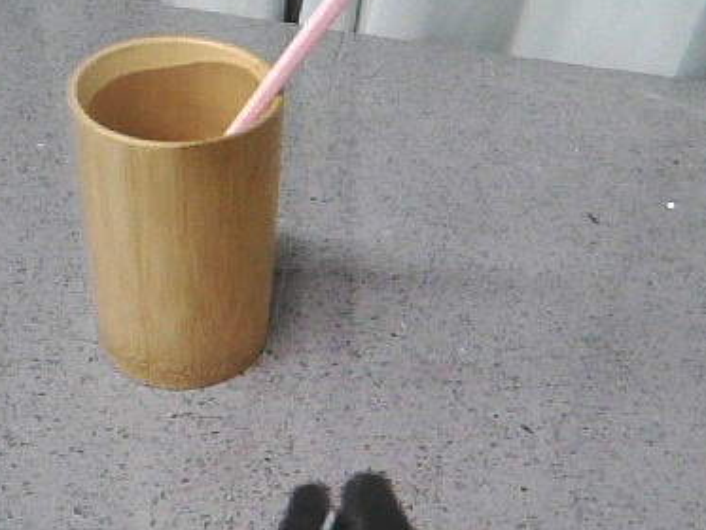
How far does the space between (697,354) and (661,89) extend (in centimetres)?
27.6

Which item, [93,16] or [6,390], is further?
[93,16]

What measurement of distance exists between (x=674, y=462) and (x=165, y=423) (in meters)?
0.221

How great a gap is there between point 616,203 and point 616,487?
0.217m

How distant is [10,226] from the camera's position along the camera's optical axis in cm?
48.4

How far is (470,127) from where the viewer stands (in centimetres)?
61.1

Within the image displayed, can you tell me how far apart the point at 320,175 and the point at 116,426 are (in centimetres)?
22.0

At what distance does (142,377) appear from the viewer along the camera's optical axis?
40.5 cm

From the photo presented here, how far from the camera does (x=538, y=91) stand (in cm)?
65.8

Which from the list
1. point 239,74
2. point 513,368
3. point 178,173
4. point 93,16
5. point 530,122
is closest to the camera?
point 178,173

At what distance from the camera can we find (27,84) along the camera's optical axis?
0.592 m

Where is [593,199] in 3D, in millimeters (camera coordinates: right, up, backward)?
(143, 39, -562)

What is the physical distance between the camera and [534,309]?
1.569ft

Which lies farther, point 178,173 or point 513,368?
point 513,368

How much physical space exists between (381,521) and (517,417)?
330 millimetres

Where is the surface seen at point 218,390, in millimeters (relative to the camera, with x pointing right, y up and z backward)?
(-60, -56, -411)

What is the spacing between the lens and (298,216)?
1.699ft

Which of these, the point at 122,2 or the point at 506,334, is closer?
the point at 506,334

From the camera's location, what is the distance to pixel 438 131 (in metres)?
0.605

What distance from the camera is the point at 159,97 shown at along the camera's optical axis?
39.4cm

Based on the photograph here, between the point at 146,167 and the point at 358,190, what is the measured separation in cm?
22.8

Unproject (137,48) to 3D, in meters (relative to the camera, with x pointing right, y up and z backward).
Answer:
(-0.087, 0.087, -0.379)

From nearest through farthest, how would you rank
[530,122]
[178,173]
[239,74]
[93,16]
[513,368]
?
[178,173], [239,74], [513,368], [530,122], [93,16]
